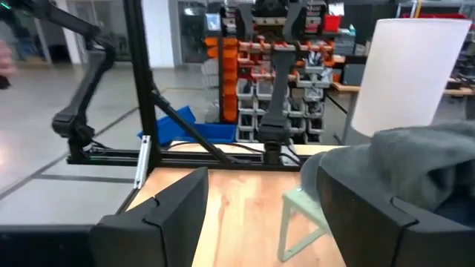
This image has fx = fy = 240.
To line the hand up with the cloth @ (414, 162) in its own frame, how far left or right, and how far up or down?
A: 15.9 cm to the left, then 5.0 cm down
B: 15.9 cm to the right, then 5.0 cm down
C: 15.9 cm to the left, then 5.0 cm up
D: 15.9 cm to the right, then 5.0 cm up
B
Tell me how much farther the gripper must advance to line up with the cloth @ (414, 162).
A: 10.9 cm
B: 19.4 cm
A
